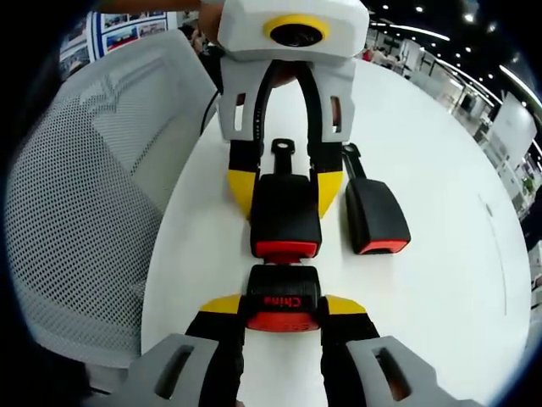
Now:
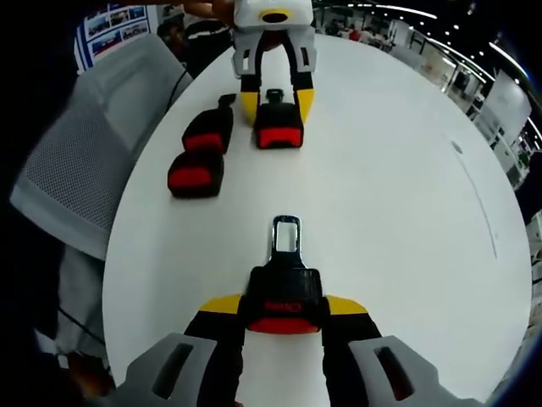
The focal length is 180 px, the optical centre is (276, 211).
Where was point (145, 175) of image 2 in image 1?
[177, 266]
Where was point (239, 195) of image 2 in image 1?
hidden
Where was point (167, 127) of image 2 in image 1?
[197, 179]
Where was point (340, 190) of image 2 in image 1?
[418, 297]
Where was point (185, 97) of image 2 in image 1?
[216, 128]
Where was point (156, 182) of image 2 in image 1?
[201, 287]
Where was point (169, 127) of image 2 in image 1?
[202, 180]
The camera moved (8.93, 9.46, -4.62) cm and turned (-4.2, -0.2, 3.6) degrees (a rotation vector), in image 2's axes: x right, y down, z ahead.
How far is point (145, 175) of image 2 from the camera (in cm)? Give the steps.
In image 1: (177, 266)
Lens distortion: too large to triangulate
Depth ≈ 19.2 cm
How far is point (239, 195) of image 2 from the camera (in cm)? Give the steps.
In image 1: hidden, so can't triangulate
Depth ≈ 17.8 cm
